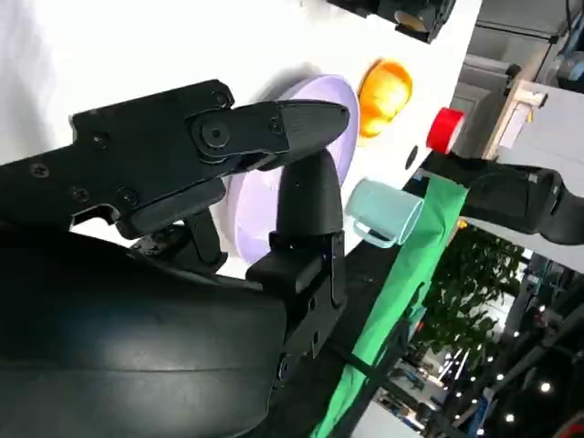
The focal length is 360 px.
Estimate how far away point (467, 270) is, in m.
4.13
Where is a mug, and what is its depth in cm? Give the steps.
Position in the image: (381, 209)
Endpoints: (349, 202), (413, 228)
Size in the image = √((413 − 349)² + (228 − 202)²) = 69 px
Actual size ≈ 11.1 cm
Distance = focal length × actual size ÷ size in the image = 360 × 11.1 ÷ 69 = 57.9 cm
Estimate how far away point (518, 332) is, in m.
5.20
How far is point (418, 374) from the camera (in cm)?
466.5
